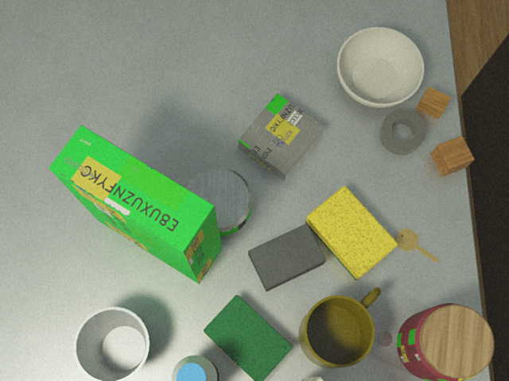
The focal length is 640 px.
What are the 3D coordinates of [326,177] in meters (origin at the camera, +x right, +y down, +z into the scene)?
(0.095, -0.017, 0.853)

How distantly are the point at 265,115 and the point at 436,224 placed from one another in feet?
0.866

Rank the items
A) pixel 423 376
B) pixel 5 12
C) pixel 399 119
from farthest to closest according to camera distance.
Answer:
pixel 5 12, pixel 399 119, pixel 423 376

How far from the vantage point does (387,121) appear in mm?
856

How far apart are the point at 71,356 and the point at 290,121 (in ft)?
1.324

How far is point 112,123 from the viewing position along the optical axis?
2.855 feet

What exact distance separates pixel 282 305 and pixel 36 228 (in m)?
0.330

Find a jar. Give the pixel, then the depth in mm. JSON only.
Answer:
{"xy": [445, 343], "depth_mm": 683}

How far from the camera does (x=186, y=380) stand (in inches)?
25.70

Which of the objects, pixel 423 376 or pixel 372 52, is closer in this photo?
pixel 423 376

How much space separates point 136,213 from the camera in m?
0.612

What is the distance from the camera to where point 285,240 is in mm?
797

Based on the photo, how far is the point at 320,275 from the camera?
2.678 feet

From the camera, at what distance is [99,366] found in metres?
0.751

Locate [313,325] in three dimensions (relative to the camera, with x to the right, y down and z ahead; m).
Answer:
(0.073, 0.167, 0.794)

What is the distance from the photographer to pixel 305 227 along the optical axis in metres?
0.801

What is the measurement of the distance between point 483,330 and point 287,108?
365 millimetres

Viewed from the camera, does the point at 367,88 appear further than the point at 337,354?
Yes

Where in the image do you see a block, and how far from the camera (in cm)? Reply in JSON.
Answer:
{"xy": [452, 155], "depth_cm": 82.5}
